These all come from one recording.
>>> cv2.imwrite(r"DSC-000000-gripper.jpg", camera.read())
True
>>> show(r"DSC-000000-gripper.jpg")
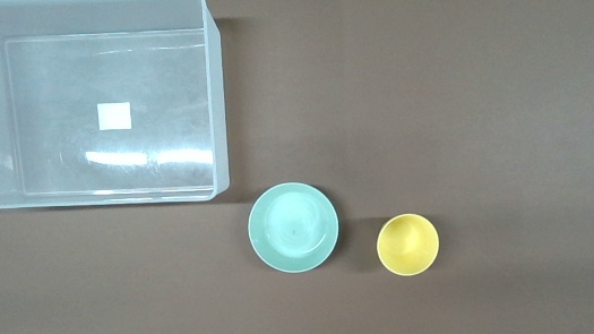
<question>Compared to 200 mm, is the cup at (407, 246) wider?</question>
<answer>No.</answer>
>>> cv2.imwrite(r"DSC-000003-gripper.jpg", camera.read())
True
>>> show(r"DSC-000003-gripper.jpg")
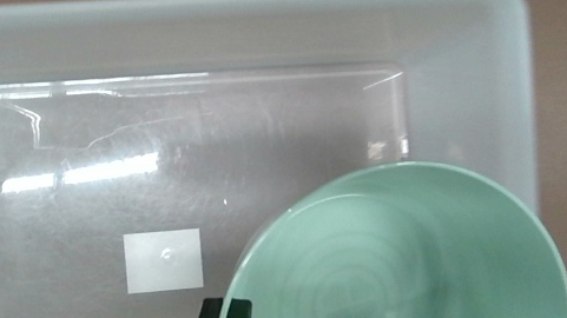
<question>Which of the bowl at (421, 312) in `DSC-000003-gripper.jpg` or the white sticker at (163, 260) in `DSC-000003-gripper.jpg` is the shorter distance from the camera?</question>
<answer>bowl</answer>
